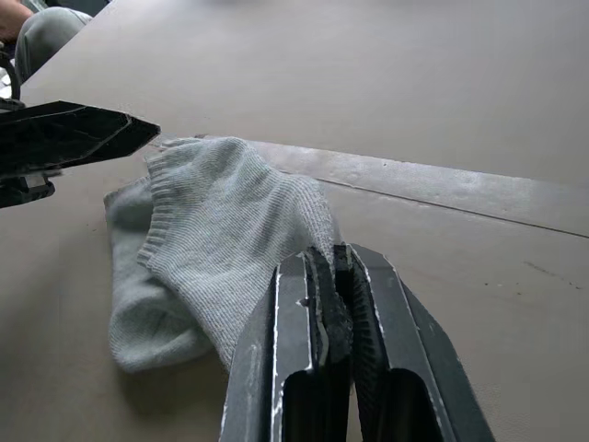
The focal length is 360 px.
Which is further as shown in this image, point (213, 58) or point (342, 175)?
point (213, 58)

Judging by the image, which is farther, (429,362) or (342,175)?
(342,175)

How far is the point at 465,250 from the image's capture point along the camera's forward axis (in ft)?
0.50

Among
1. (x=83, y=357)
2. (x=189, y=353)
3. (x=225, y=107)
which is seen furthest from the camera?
(x=225, y=107)

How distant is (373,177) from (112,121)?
0.14 m

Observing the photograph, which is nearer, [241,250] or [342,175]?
[241,250]

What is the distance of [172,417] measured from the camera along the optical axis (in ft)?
0.48

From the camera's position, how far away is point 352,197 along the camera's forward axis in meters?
0.19

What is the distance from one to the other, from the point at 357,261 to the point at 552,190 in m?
0.12

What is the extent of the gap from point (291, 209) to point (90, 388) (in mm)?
131

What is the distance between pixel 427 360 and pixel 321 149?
6.84 inches

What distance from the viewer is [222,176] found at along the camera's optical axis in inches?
7.24

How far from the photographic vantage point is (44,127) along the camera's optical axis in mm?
176

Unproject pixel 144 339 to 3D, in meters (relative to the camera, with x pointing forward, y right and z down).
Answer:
(0.157, -0.064, 0.051)

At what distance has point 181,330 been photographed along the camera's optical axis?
150 mm

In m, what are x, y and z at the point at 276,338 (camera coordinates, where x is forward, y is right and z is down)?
(0.064, -0.003, 0.021)

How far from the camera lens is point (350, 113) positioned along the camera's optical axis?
232 mm

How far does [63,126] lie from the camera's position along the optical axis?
17.9 cm

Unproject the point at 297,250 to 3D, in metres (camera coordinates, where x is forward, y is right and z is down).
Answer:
(0.124, 0.002, 0.010)

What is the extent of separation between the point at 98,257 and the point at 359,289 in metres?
0.20

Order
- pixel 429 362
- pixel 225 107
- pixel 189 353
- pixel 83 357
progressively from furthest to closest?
pixel 225 107 > pixel 83 357 > pixel 189 353 > pixel 429 362

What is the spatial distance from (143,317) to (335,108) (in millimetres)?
170

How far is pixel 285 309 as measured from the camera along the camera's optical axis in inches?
2.74
